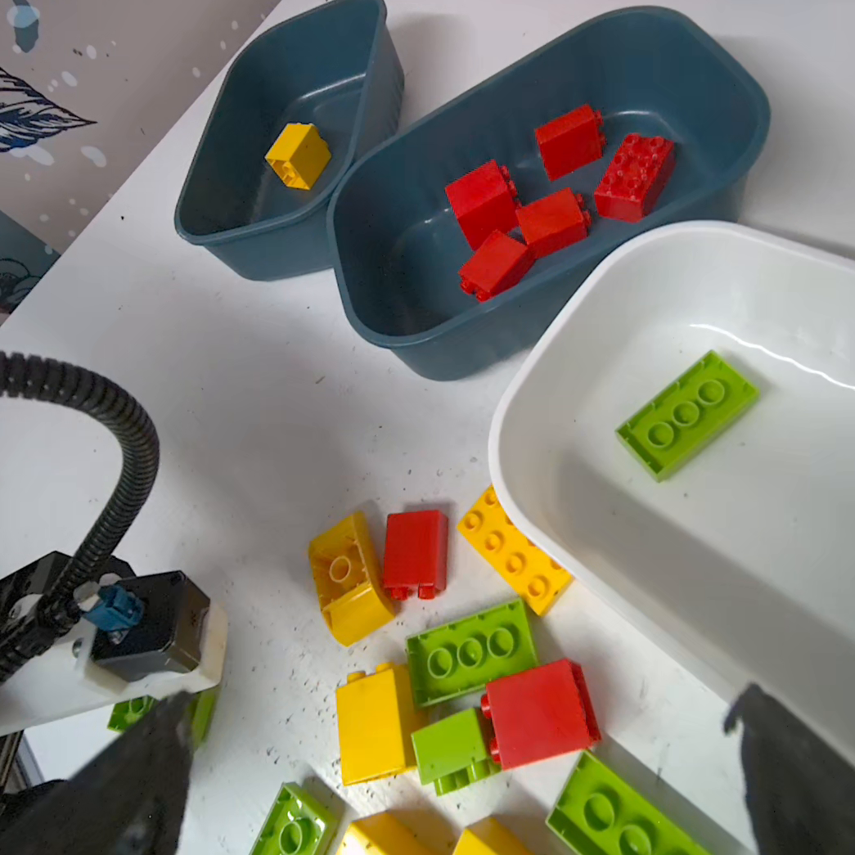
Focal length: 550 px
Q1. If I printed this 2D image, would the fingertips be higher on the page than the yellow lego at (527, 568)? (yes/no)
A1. no

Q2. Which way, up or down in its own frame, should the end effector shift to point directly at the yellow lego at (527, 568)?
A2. down

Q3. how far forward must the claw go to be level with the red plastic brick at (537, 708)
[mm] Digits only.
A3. 90

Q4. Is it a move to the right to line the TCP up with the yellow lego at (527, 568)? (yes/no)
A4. yes

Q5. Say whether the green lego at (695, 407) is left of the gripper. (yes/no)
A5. no

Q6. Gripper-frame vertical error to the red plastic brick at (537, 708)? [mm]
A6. down: 121

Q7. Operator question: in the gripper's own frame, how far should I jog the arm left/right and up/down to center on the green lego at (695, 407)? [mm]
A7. right: 116 and down: 36

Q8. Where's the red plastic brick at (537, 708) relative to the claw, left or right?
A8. right

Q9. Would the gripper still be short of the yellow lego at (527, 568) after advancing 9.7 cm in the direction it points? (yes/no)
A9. yes

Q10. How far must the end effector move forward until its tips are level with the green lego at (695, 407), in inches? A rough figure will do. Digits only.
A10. 7

